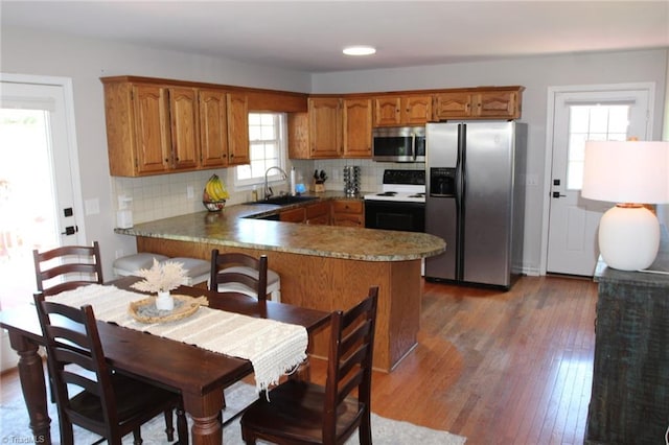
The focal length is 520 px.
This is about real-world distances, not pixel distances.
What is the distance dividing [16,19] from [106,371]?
2.51 meters

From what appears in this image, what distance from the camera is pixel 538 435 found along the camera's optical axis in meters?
2.86

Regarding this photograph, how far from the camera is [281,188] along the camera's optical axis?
6.43m

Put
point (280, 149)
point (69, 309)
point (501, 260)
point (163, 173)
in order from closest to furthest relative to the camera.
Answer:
1. point (69, 309)
2. point (163, 173)
3. point (501, 260)
4. point (280, 149)

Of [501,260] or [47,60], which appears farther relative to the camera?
[501,260]

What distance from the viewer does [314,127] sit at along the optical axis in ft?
20.7

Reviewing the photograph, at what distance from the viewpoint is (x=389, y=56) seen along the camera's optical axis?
5324 mm

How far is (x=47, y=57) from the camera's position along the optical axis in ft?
12.4

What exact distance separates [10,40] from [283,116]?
328cm

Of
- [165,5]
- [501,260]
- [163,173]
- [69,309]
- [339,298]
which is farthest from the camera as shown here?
[501,260]

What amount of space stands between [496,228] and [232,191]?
2.78 m

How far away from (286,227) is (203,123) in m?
1.28

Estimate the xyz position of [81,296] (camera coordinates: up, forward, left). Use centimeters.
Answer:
(-40, 287, 139)

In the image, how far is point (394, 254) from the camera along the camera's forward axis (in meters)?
3.26

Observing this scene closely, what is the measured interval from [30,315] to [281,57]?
3558 millimetres

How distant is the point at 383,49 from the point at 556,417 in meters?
3.35

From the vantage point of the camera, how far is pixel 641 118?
5355mm

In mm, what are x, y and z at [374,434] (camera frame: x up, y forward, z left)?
(-1165, 2887, -222)

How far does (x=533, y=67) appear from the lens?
18.6ft

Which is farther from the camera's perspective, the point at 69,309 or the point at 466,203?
the point at 466,203

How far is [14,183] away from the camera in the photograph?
3.70 metres

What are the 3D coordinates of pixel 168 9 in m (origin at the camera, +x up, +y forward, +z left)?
(1.27, 3.13, 0.99)

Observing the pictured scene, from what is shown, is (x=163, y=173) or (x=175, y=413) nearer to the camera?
(x=175, y=413)
